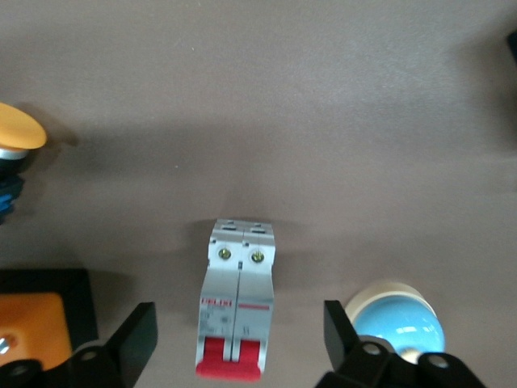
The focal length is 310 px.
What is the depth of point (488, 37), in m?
0.177
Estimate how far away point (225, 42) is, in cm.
17.7
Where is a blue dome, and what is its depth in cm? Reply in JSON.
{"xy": [401, 319], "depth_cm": 19.2}
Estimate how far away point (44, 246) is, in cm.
20.7
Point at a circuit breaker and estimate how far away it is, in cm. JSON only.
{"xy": [237, 311], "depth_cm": 14.8}
